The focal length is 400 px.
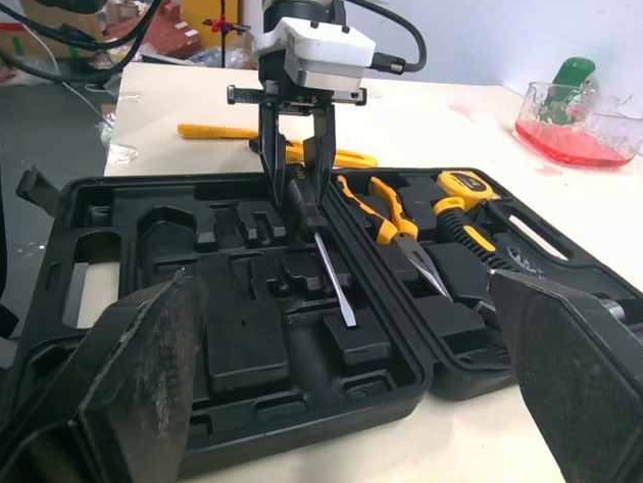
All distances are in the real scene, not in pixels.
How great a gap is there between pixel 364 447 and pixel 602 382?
15.4 centimetres

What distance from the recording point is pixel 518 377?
0.087 meters

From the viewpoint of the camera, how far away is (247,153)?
44.2 cm

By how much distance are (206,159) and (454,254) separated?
0.267 metres

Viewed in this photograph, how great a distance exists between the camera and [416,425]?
0.203 m

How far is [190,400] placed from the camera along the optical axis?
0.273ft

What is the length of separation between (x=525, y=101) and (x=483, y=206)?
36.8 centimetres

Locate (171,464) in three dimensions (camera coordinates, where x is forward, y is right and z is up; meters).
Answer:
(0.072, -0.027, -0.040)

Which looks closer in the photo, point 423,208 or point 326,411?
point 326,411

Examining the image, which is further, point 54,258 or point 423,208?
point 423,208

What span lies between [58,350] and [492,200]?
33.8 centimetres

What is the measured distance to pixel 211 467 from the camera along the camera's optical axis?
168mm

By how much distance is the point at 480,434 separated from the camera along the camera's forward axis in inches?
8.01

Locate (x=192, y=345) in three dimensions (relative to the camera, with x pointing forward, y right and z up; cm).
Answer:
(8.8, -2.8, -2.3)

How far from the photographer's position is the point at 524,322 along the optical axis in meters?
0.084

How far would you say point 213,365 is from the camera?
19.6 cm

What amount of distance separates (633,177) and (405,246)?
477mm

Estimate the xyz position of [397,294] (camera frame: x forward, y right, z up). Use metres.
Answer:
(0.244, 0.046, -0.032)

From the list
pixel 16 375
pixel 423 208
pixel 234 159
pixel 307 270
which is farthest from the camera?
pixel 234 159

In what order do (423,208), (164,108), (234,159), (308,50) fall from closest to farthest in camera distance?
(308,50), (423,208), (234,159), (164,108)

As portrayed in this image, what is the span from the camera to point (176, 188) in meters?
0.319

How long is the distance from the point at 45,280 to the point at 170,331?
0.609ft

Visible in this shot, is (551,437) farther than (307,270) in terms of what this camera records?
No
